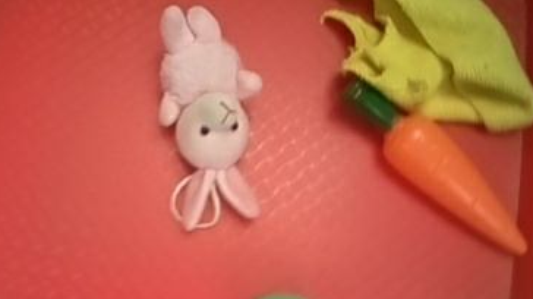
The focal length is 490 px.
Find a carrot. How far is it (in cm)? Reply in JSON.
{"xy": [419, 150], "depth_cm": 23.5}
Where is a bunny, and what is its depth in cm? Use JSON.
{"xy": [207, 84], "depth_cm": 23.3}
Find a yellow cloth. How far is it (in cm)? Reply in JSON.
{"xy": [438, 54], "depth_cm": 24.6}
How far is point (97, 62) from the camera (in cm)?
26.8
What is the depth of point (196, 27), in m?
0.231
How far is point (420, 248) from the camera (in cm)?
25.7
